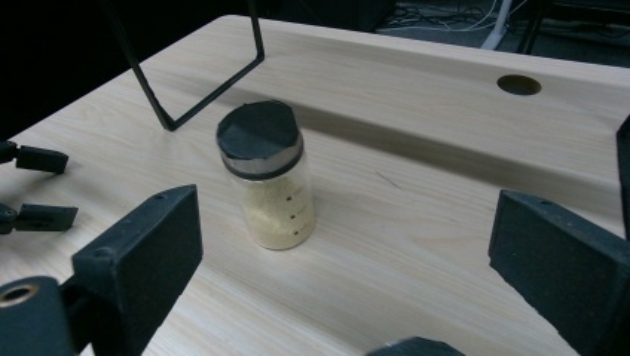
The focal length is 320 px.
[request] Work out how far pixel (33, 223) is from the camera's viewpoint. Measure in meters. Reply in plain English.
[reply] Measured from the camera, pixel (33, 223) is 0.269 m away.
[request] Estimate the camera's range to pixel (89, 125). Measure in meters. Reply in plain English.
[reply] The distance from the camera to pixel (89, 125) is 0.416 m.
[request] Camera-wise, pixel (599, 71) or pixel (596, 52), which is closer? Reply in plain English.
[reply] Between pixel (599, 71) and pixel (596, 52), the lens is nearest to pixel (599, 71).
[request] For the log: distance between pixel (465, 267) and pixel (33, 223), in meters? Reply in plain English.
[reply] The distance of pixel (465, 267) from pixel (33, 223) is about 0.353 m.
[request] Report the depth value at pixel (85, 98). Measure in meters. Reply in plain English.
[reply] From the viewpoint of this photo, pixel (85, 98) is 0.463 m away.
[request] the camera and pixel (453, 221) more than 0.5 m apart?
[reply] No.
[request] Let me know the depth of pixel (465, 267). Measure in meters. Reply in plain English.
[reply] Measured from the camera, pixel (465, 267) is 0.243 m away.
